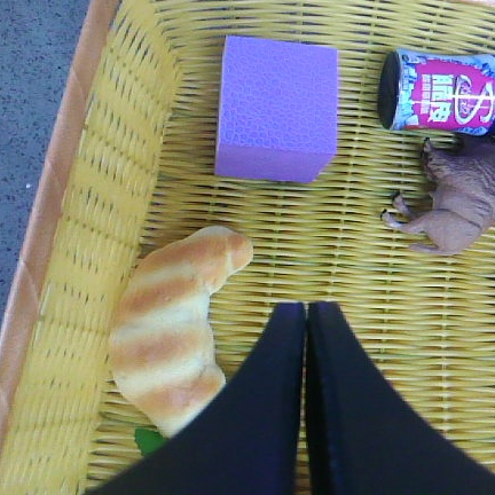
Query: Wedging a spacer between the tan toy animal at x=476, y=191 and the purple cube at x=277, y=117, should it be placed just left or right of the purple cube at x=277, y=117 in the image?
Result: right
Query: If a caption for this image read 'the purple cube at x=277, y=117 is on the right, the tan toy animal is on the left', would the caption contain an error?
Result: yes
